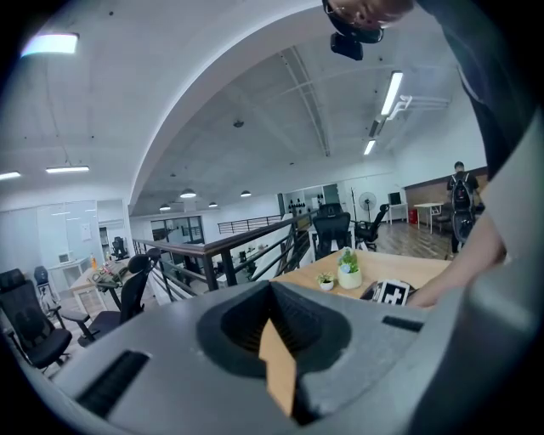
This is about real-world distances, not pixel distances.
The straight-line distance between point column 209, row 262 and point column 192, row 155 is 4.25 m.
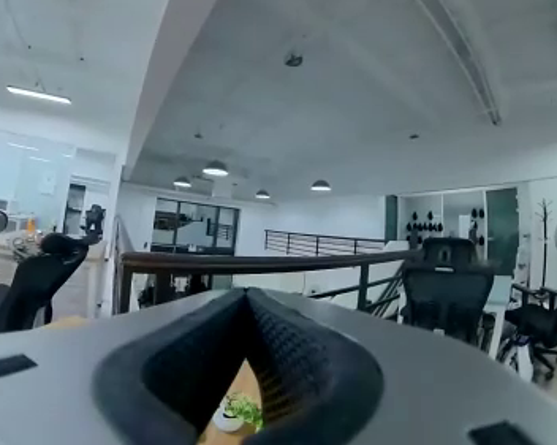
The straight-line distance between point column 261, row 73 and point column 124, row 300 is 3.52 m.
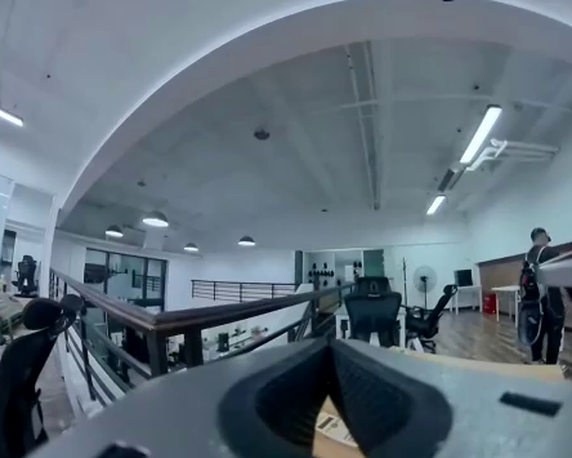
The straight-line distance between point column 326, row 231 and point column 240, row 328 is 6.40 m.
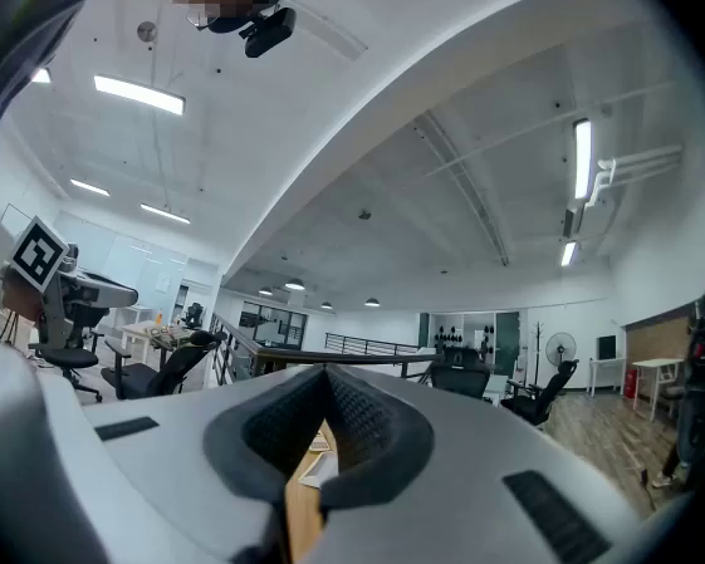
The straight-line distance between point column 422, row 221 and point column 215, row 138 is 3.98 m.
